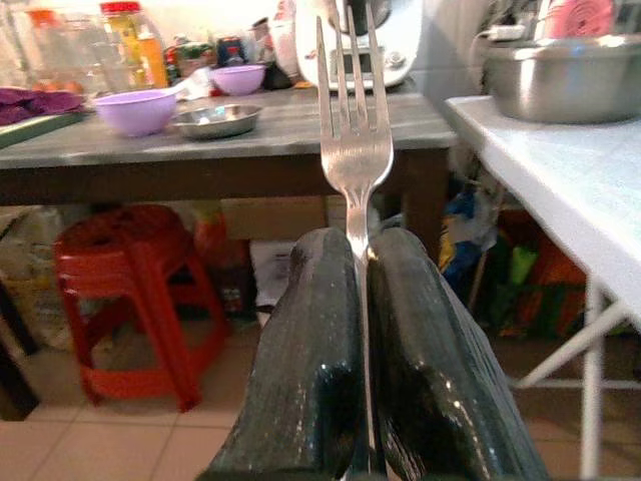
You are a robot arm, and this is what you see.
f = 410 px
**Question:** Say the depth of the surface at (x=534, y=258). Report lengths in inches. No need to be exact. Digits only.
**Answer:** 40

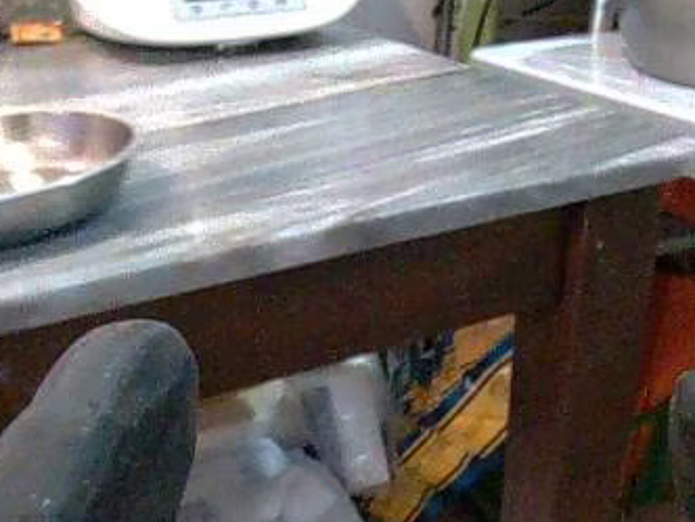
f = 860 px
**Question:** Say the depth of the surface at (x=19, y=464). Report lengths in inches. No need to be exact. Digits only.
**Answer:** 3

